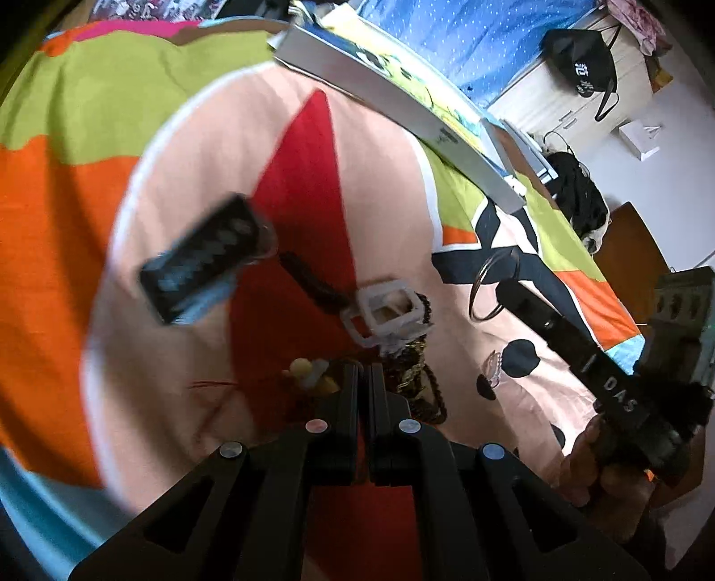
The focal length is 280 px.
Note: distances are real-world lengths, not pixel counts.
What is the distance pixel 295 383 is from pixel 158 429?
0.081 metres

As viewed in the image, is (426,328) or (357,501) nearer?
(357,501)

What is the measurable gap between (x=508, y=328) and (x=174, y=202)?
1.227 ft

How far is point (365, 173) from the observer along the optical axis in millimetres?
221

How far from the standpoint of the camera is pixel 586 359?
8.9cm

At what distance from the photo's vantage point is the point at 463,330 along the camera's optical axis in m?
0.263

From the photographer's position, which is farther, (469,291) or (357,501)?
(469,291)

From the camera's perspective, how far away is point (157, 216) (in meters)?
0.123

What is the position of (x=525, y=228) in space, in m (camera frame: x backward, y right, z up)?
(-0.413, 0.296, 0.129)

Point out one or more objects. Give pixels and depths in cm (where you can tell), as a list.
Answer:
- bangle (492, 286)
- dark bead chain (438, 404)
- black-strapped watch (201, 264): 7.1 cm

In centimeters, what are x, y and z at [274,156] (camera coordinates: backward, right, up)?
(-17.1, -6.1, 10.4)

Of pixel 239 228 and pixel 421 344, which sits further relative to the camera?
pixel 421 344

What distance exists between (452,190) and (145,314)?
0.964ft

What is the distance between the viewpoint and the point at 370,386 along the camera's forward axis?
100 mm

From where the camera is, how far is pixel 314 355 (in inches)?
6.64

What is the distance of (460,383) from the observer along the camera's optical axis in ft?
0.708

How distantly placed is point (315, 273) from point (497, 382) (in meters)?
0.219

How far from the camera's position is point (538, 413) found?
252 mm
